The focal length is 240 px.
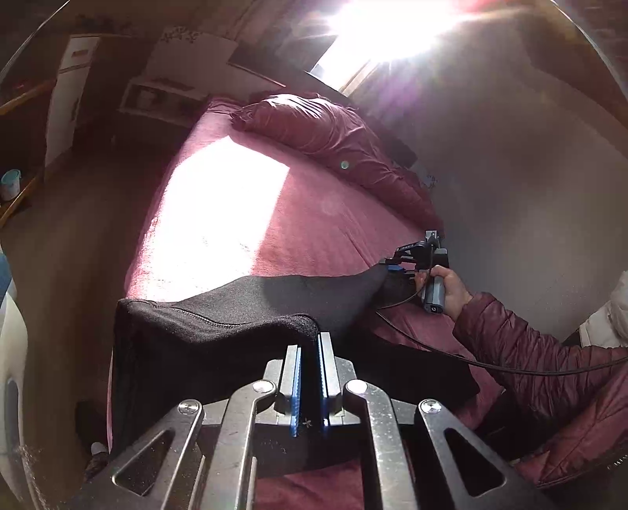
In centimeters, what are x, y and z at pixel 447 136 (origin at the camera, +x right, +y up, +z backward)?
(154.1, 156.0, -205.3)

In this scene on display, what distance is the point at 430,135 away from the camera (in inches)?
80.41

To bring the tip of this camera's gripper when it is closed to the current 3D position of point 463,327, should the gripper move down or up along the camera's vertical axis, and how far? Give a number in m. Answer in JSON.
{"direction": "down", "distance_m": 0.065}

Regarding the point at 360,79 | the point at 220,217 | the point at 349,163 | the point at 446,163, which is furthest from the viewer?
the point at 446,163

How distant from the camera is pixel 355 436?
0.225ft

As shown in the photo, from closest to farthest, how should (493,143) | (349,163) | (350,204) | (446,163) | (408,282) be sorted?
(408,282)
(350,204)
(349,163)
(493,143)
(446,163)

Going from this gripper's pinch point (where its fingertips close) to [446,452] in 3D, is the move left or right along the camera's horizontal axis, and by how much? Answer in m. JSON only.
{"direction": "right", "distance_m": 0.040}

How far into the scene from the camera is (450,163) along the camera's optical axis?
2.274m

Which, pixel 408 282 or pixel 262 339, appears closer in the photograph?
pixel 262 339

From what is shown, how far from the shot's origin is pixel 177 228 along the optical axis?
0.364 m

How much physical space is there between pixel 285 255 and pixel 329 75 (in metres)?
1.821

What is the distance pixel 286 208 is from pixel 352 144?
32.98 inches

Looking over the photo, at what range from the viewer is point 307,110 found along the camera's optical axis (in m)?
0.982

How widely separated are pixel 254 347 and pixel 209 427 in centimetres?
9.3

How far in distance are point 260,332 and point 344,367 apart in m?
0.072

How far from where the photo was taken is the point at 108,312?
1.855 feet

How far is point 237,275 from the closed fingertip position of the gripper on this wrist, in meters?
0.267

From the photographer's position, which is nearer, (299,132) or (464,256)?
(299,132)

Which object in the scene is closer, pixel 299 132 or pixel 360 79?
pixel 299 132

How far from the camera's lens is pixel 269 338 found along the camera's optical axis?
155mm

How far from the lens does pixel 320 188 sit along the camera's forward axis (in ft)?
2.840

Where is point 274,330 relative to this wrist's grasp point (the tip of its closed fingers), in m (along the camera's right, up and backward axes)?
(-0.022, -0.001, -0.024)

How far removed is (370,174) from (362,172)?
5.7 cm

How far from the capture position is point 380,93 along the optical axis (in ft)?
5.146

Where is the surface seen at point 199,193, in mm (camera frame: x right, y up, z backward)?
(-231, 172, -451)

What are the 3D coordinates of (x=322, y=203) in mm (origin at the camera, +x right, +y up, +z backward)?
(41, 238, -768)

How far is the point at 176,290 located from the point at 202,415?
0.897 feet
